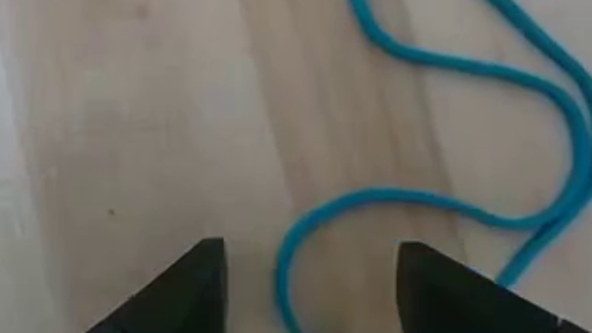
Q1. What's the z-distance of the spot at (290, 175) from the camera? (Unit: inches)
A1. 4.4 inches

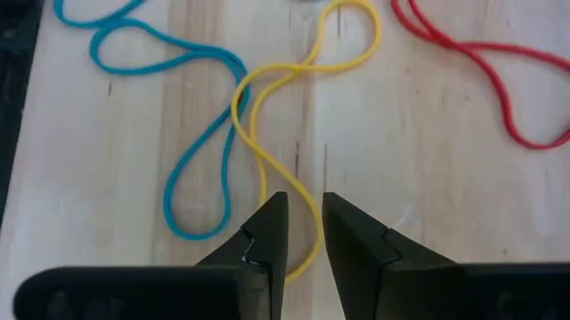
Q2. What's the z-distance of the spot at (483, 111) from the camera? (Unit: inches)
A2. 5.0 inches

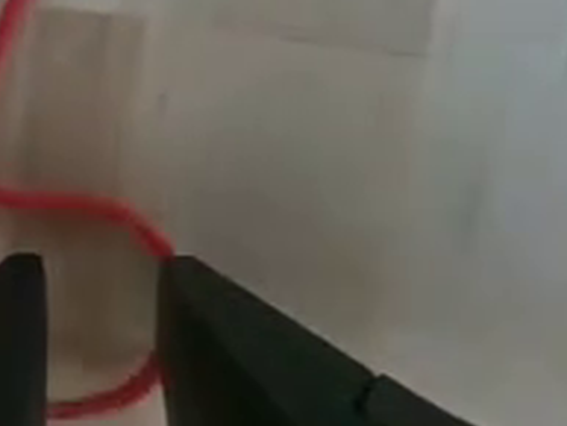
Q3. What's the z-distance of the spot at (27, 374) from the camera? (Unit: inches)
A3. 3.0 inches

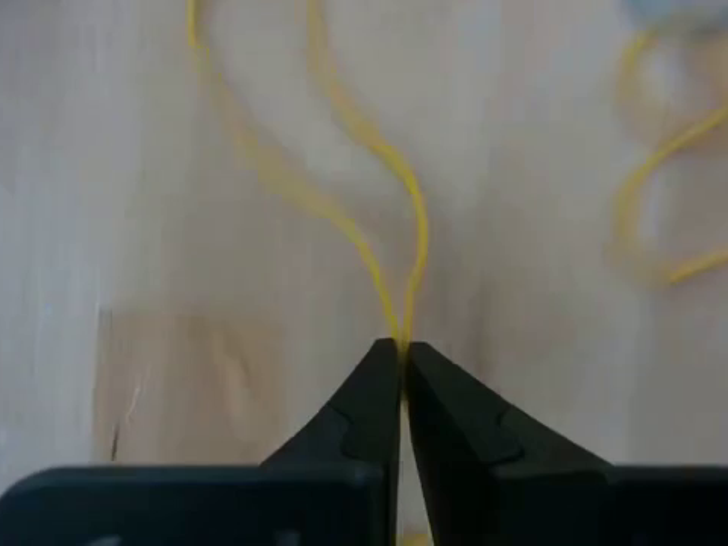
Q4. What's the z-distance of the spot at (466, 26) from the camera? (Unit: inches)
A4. 4.5 inches

